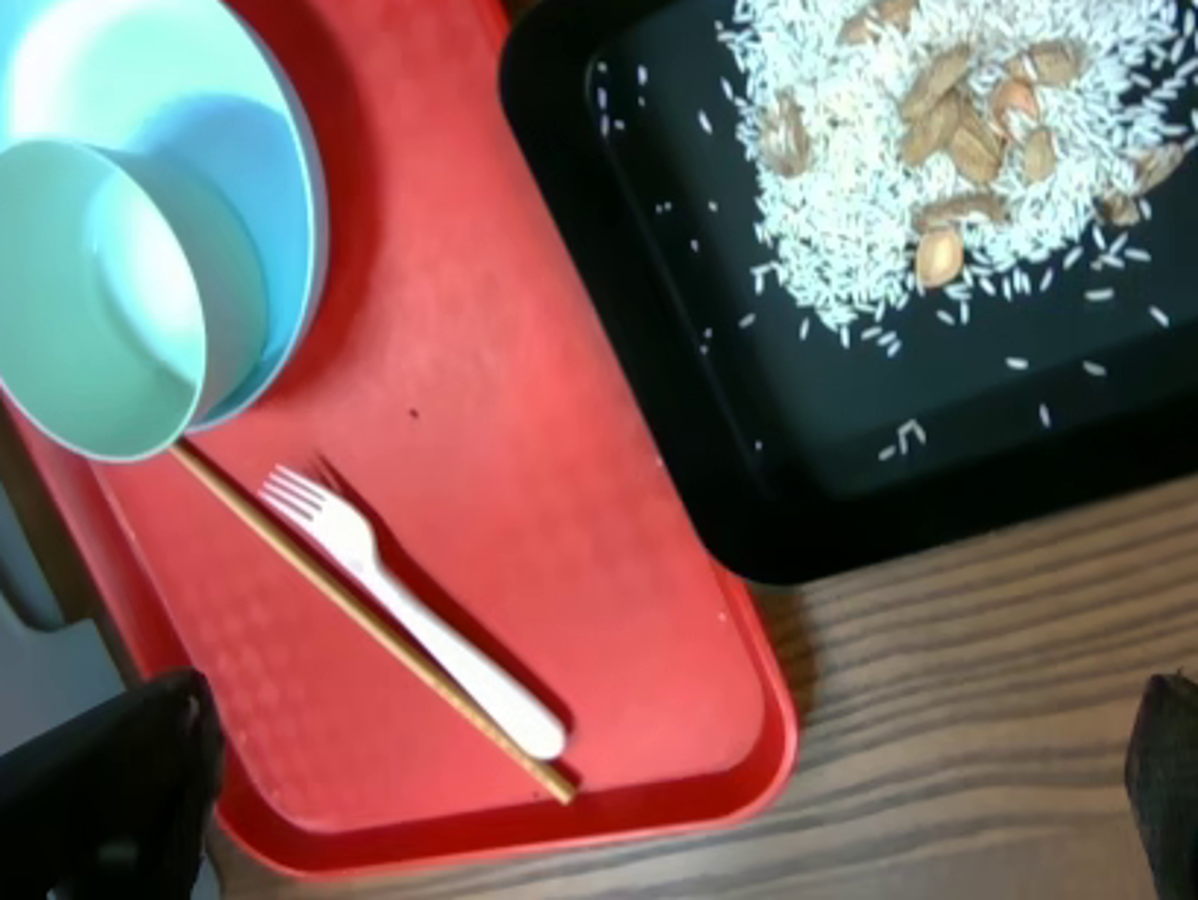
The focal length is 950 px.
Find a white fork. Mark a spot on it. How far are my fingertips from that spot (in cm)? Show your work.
Where the fingertips would meet: pixel (671, 719), depth: about 9.5 cm
White fork: pixel (314, 508), depth: about 38.4 cm
Ahead = object depth - fingertip depth = 38.4 - 9.5 = 28.9 cm
Right of the fingertips: about -14.5 cm
Down from the fingertips: about 2.1 cm
Straight-line distance = sqrt(ahead^2 + right^2 + down^2) = sqrt(28.9^2 + (-14.5)^2 + 2.1^2) = 32.4 cm
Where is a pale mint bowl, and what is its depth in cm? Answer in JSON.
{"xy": [112, 282], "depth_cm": 39.0}
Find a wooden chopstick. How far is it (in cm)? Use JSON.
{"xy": [464, 707], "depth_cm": 38.1}
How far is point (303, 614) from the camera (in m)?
0.409
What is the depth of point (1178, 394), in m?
0.269
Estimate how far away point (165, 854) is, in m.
0.086
